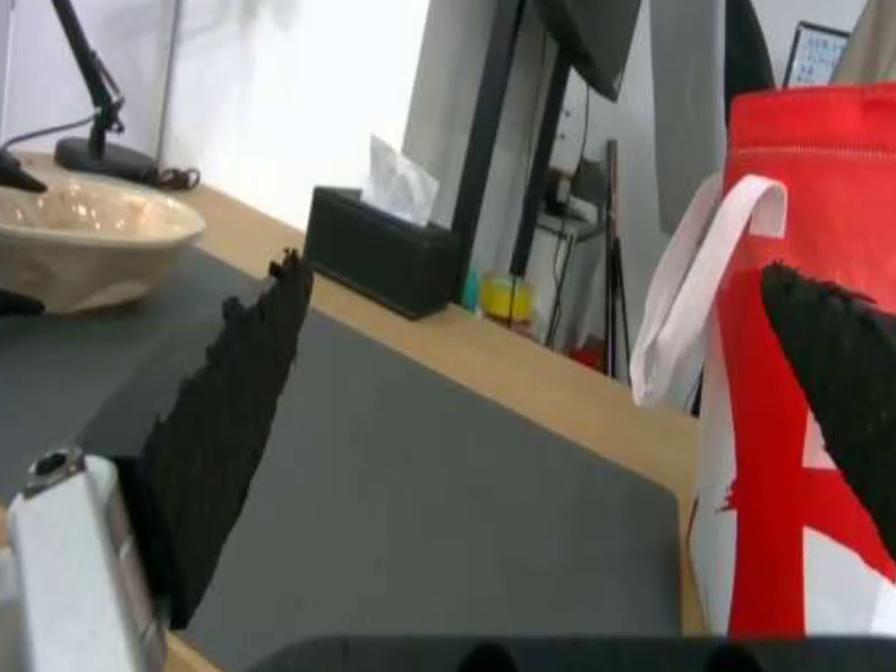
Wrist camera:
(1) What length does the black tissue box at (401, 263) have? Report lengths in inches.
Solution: ~9.3 inches
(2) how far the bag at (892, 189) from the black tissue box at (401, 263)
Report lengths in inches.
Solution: ~24.7 inches
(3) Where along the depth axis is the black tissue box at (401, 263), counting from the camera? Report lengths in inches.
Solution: ~30.8 inches
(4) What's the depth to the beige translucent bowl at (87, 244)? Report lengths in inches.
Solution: ~19.0 inches
